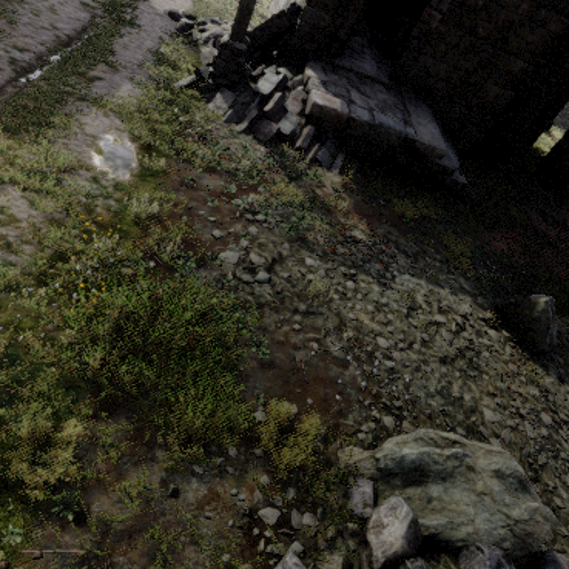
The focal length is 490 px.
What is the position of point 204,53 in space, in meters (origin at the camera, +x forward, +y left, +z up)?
(11.80, 1.88, 5.57)

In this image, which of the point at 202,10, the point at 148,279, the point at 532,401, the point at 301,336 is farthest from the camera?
the point at 202,10

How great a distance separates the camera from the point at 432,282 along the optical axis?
892cm

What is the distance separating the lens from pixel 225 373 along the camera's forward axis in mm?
5537

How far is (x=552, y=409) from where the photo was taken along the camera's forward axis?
25.0 ft

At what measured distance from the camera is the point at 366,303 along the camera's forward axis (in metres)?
7.74

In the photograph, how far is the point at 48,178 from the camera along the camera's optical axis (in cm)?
694

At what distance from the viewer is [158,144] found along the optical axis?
852cm

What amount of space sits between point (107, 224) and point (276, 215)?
2857mm

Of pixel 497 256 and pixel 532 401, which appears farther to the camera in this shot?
pixel 497 256

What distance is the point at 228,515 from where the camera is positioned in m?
4.74

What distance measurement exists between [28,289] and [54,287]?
0.27 meters

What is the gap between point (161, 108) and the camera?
365 inches

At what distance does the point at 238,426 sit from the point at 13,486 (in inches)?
78.2

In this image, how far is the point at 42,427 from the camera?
462 centimetres

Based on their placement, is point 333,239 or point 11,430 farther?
point 333,239

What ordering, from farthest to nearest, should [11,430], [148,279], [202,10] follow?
[202,10], [148,279], [11,430]

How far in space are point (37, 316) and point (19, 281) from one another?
516 mm

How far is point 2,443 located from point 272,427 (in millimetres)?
2434

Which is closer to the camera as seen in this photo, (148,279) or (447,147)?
(148,279)

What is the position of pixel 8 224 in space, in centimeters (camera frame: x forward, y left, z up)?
(612, 325, 73)

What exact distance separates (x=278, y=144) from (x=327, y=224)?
2488 millimetres

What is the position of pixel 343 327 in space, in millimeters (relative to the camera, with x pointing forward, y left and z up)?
(7131, -875, -612)
